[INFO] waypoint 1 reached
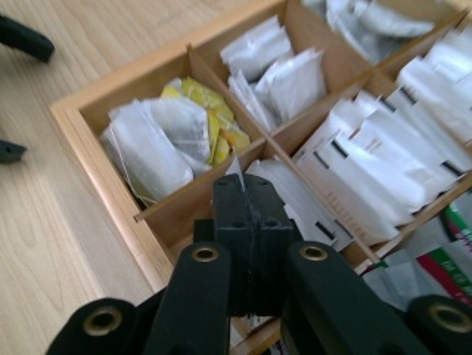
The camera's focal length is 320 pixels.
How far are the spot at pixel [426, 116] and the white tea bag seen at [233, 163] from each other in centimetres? 9.5
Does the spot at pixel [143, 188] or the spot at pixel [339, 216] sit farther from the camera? spot at pixel [143, 188]
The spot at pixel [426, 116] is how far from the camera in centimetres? 15.7
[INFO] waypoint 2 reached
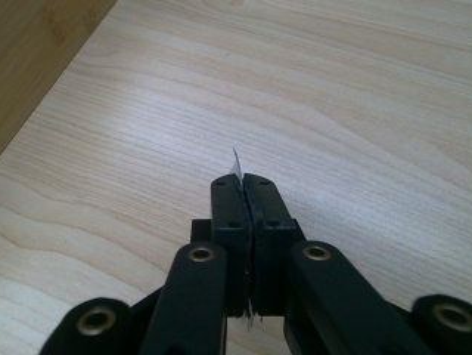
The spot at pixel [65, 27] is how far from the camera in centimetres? 18.4
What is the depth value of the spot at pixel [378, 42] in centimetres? 19.2
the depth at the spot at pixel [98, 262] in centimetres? 14.9
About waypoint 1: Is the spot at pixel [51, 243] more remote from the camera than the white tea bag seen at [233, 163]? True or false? true
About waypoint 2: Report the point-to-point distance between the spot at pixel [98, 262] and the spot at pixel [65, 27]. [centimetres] 13.9
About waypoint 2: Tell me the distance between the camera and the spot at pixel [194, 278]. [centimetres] 6.3
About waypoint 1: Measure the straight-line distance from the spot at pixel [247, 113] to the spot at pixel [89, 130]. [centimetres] 7.8
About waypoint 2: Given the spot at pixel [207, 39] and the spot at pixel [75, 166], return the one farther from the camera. spot at pixel [207, 39]
